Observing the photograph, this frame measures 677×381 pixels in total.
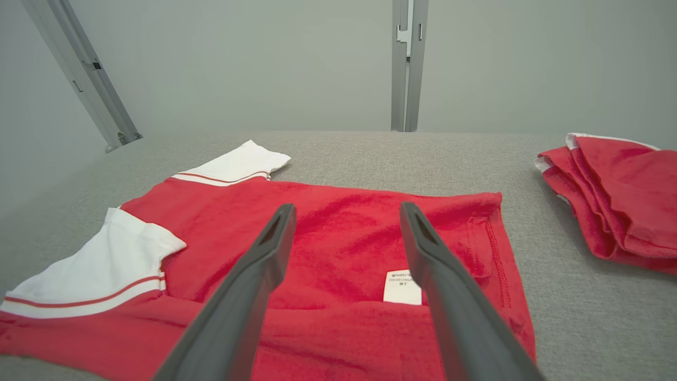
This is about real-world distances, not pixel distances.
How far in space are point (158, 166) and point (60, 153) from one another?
0.606 m

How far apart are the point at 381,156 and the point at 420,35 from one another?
0.427m

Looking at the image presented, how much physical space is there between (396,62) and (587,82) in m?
0.454

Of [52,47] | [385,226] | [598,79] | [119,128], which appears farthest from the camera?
[119,128]

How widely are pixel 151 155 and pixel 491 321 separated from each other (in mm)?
567

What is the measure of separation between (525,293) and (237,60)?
84.3 centimetres

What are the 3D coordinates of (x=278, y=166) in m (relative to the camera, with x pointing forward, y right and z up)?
(0.357, -0.080, 0.031)

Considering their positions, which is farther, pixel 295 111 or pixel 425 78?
pixel 295 111

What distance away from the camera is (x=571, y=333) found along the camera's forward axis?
0.172 metres

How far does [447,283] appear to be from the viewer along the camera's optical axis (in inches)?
2.83

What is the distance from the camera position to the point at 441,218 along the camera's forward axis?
0.242 metres

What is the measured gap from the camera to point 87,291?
0.228m

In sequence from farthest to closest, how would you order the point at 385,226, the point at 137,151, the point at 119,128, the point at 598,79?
the point at 119,128 → the point at 598,79 → the point at 137,151 → the point at 385,226

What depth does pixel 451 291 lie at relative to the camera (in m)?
0.070

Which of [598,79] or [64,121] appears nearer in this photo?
[598,79]

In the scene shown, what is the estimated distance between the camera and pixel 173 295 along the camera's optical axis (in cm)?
22.0

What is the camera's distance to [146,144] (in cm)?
53.1

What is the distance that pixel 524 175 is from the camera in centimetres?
31.1

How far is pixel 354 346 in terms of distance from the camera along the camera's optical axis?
0.169 metres

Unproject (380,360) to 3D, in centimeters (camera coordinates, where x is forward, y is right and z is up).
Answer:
(16.3, 2.7, -10.8)

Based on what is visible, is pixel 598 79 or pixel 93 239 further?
pixel 598 79

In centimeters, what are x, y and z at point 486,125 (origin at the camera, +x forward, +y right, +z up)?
(70.3, 40.5, 17.6)

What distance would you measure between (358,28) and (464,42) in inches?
10.01
